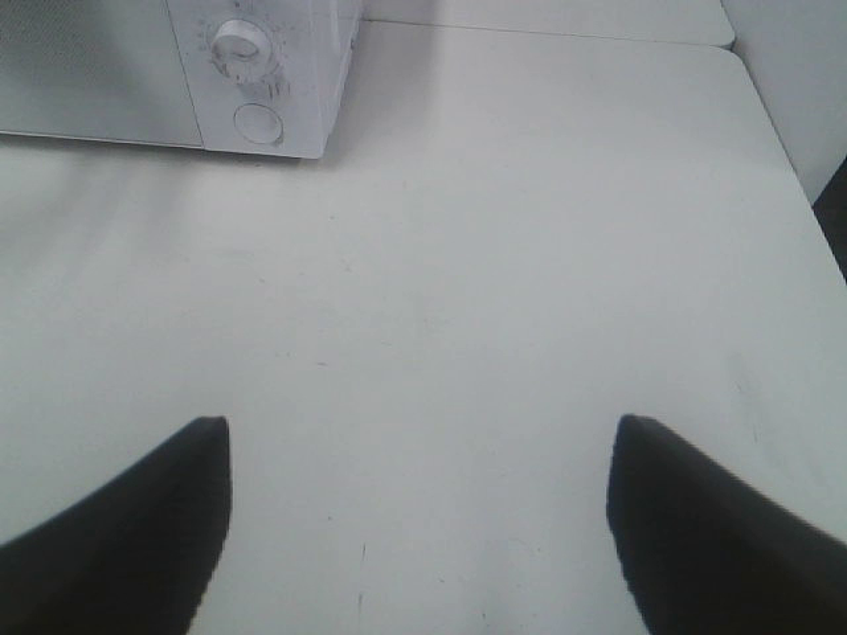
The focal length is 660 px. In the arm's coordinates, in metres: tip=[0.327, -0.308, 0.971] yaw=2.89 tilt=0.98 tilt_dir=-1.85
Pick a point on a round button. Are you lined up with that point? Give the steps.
Round button: pixel (257, 122)
Going straight down, the gripper lands: below the image
Gap right in the image ~ -0.105 m
Gap up in the image ~ 0.345 m
Image right, in the arm's axes = (cos(yaw), sin(yaw)) = (cos(2.89), sin(2.89)) = (-0.969, 0.249)
Image up, in the arm's axes = (-sin(yaw), cos(yaw)) = (-0.249, -0.969)
Move = gap right * image right + gap up * image up = -0.105 * (-0.969, 0.249) + 0.345 * (-0.249, -0.969) = (0.016, -0.360) m
New position = tip + move = (0.327, -0.308) + (0.016, -0.360) = (0.343, -0.668) m
Distance to move = sqrt(0.016**2 + (-0.360)**2) = 0.360 m
Lined up (within 0.02 m)? 0.360 >= 0.02, so no
